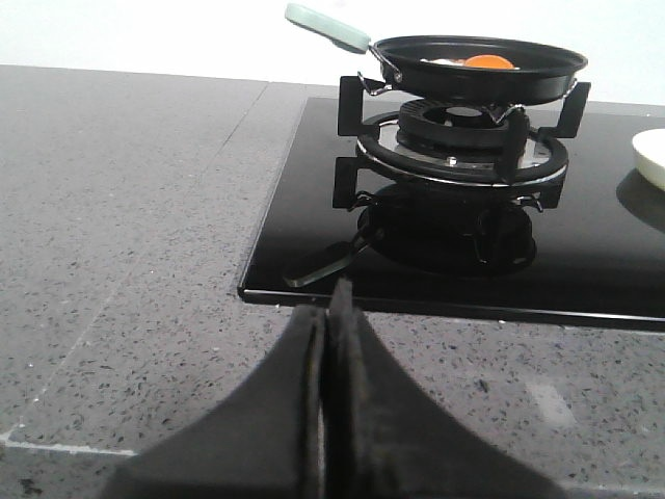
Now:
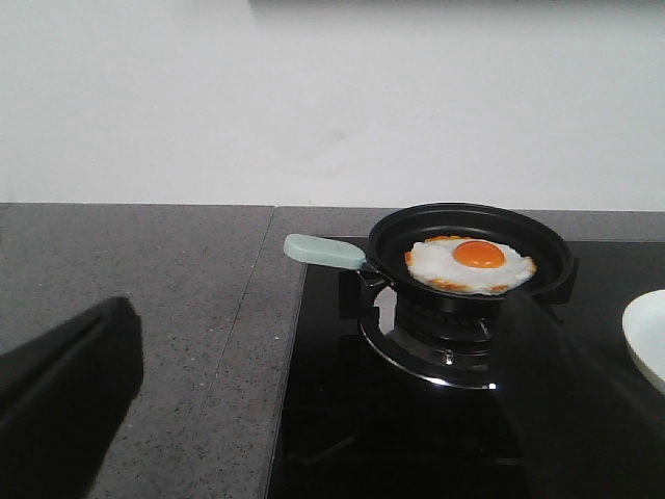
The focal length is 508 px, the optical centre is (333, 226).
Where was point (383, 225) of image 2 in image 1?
[389, 45]
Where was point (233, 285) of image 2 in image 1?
[224, 122]
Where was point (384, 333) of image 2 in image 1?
[386, 147]
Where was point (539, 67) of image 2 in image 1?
out of view
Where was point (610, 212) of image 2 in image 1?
[614, 102]
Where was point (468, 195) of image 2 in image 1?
hidden
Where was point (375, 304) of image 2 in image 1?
[375, 130]
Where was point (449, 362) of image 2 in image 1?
[453, 163]
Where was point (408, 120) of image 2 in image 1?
out of view
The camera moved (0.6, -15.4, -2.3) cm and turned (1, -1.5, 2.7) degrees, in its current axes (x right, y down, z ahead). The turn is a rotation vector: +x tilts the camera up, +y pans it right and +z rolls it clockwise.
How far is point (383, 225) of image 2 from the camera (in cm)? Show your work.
In image 1: (389, 45)
Lens distortion: small
Corrected for the turn = (389, 45) rotated by (-1, 1.5, -2.7) degrees = (394, 52)
Disparity in y = 52 − 225 = -173 px
Pixels from centre = 52 − 226 = -174 px
Depth = (focal length × move down − pixels from centre × move ahead) / disparity = (508 × (-15.4) − (-174) × (-2.3)) / (-173) = (-7823.2 − 400.2) / (-173) = -8223.4 / (-173) = 47.5 cm
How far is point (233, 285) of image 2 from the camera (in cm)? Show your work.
In image 1: (224, 122)
Lens distortion: small
Corrected for the turn = (224, 122) rotated by (-1, 1.5, -2.7) degrees = (234, 137)
Disparity in y = 137 − 285 = -148 px
Pixels from centre = 137 − 226 = -89 px
Depth = (focal length × move down − pixels from centre × move ahead) / disparity = (508 × (-15.4) − (-89) × (-2.3)) / (-148) = (-7823.2 − 204.7) / (-148) = -8027.9 / (-148) = 54.2 cm
